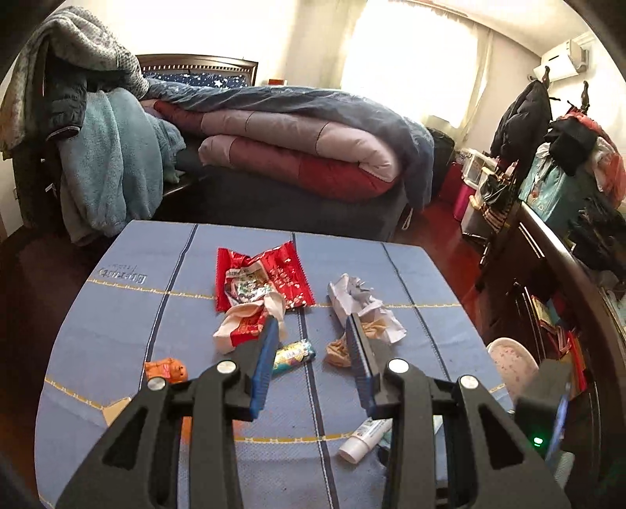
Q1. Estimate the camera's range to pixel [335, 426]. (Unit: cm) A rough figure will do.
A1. About 18 cm from the camera.

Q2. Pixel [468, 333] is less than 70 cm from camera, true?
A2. yep

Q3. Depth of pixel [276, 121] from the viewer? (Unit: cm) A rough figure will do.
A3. That's 50 cm.

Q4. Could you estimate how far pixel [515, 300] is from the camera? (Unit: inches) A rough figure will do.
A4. Pixel [515, 300] sits about 31 in away.

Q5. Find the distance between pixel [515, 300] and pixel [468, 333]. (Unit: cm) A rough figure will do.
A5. roughly 82 cm

